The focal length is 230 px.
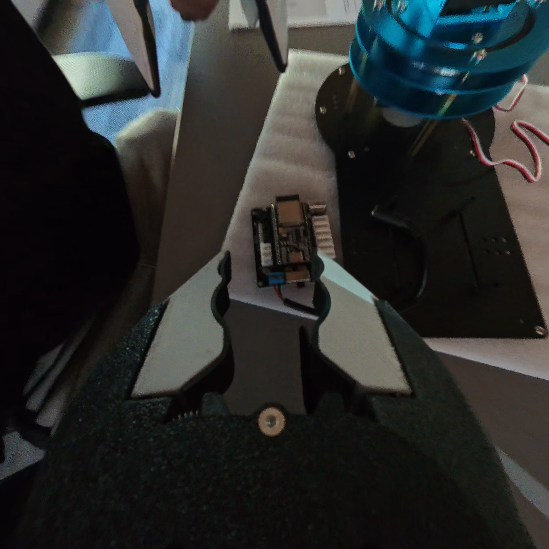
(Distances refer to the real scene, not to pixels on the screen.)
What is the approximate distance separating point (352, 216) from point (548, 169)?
0.18 m

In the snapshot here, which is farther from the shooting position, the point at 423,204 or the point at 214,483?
the point at 423,204

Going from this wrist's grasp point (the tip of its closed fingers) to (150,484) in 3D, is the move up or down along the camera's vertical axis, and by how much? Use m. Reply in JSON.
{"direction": "down", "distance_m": 0.054}

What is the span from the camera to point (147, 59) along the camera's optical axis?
125mm

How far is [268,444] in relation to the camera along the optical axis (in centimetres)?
5.0

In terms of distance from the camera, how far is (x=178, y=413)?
6.2 cm

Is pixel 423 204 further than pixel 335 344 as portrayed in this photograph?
Yes

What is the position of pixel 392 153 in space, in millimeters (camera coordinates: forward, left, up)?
(199, -102, 105)

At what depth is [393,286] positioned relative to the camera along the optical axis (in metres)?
0.17

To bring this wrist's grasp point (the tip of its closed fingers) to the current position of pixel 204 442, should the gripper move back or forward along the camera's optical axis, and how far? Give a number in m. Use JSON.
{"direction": "back", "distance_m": 0.104}

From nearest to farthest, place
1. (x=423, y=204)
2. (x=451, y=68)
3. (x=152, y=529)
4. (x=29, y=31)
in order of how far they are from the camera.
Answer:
(x=152, y=529), (x=451, y=68), (x=423, y=204), (x=29, y=31)

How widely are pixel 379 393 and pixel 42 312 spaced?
0.918 feet

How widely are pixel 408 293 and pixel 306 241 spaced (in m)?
0.08

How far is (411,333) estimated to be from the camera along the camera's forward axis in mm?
78

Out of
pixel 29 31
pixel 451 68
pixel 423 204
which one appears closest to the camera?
pixel 451 68

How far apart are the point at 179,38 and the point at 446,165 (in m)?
1.88

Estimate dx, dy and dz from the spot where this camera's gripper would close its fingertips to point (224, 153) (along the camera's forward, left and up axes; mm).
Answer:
(66, 47, 99)

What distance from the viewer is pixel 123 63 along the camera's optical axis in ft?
1.15

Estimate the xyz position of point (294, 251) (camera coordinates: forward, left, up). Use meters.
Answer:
(0.165, -0.015, 0.016)

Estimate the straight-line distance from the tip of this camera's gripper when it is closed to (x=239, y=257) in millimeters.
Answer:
41

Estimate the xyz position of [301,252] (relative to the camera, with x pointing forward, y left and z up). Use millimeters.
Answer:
(163, -19, 15)

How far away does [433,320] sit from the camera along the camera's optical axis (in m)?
0.16

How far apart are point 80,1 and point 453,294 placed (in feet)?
8.44

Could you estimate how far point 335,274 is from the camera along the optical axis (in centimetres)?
10.8

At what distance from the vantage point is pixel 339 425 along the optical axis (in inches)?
1.99

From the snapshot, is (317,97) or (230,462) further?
(317,97)
